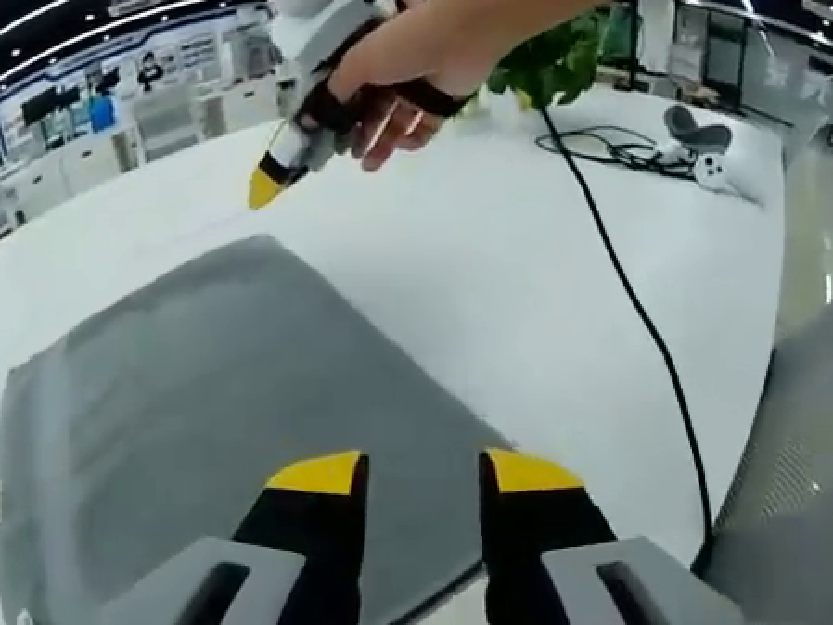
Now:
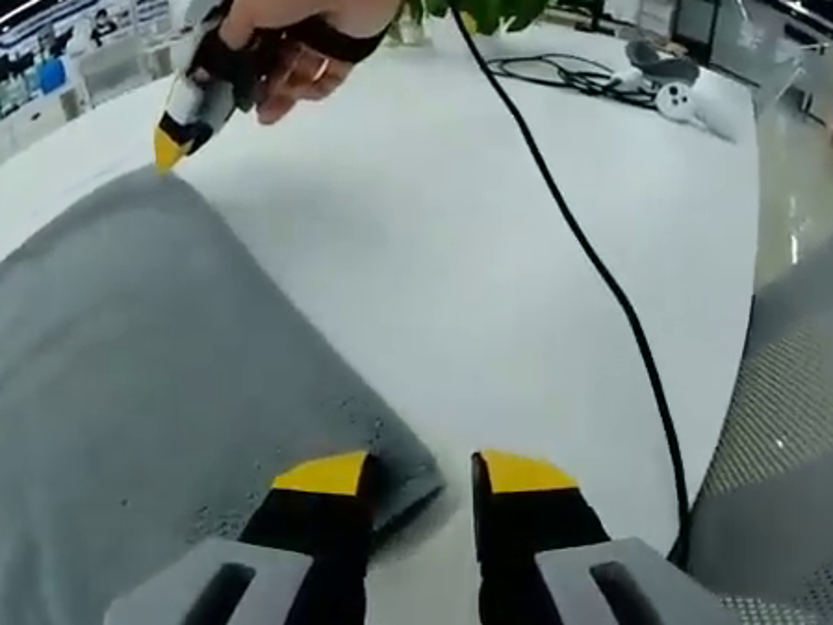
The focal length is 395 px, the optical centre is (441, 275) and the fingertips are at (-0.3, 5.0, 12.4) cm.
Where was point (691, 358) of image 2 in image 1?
[717, 407]
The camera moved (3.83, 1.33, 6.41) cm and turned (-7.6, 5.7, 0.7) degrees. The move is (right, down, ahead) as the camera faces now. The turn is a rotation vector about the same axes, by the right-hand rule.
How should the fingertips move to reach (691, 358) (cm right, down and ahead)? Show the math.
Same point in image 1: (717, 407)
Lens distortion: too large to triangulate
Estimated depth ≈ 17.1 cm
Right of the camera ≈ 12.9 cm
Down from the camera ≈ 4.3 cm
From the fingertips = (right, down, depth) − fingertips = (12.9, 4.3, 17.1) − (-0.3, 5.0, 12.4) = (13.2, -0.7, 4.7) cm
Would the fingertips close on that exact spot? no
